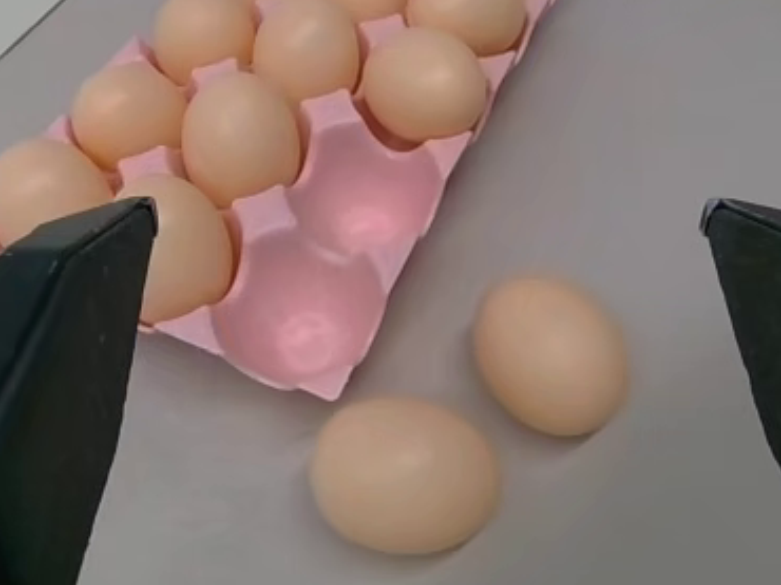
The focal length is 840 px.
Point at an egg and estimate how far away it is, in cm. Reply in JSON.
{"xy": [406, 478], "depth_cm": 19.7}
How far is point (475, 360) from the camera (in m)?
0.246
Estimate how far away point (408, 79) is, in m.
0.266
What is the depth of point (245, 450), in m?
0.231
